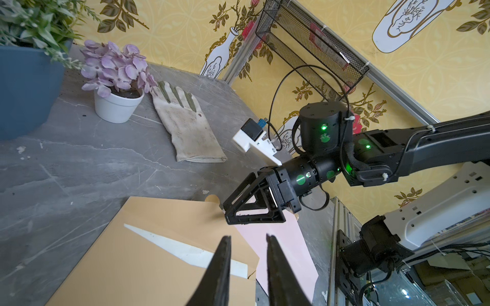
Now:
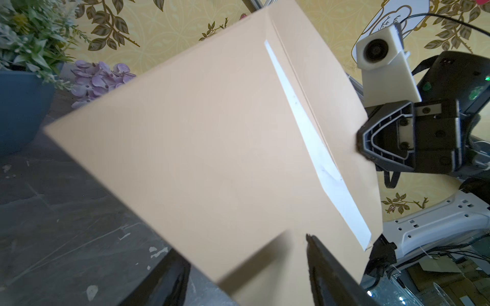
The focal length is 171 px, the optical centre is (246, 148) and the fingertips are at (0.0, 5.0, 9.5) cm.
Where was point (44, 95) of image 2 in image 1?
[54, 74]
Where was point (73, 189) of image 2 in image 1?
[86, 172]
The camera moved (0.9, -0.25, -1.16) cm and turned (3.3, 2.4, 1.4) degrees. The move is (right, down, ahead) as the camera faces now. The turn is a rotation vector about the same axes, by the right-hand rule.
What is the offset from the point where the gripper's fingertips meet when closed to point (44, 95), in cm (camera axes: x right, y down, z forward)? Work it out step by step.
Match in image 1: (54, 74)
Lens distortion: small
With the camera's turn undone = (54, 74) rotated by (-3.3, -2.4, -1.4) degrees = (40, 87)
Shift in y = 87 - 95 = -8 px, too small to triangulate
Depth by eye ~ 18.8 cm
Right of the camera ~ -22.3 cm
Down from the camera ~ -5.5 cm
Offset = (right, down, depth) - fingertips = (-22.3, -5.5, 18.8) - (0.0, 5.0, 9.5) = (-22.3, -10.5, 9.3) cm
If I closed now, would that point be between the fingertips? no
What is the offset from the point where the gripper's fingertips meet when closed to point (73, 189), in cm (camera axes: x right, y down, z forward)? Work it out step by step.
Match in image 1: (86, 172)
Lens distortion: small
With the camera's turn undone = (86, 172) rotated by (-3.3, -2.4, -1.4) degrees = (71, 188)
Shift in x = 71 - 73 = -2 px, too small to triangulate
Depth by eye ~ 22.2 cm
Right of the camera ~ -22.5 cm
Down from the camera ~ 5.0 cm
Offset = (right, down, depth) - fingertips = (-22.5, 5.0, 22.2) - (0.0, 5.0, 9.5) = (-22.5, 0.0, 12.7) cm
If I closed now, would that point be between the fingertips? no
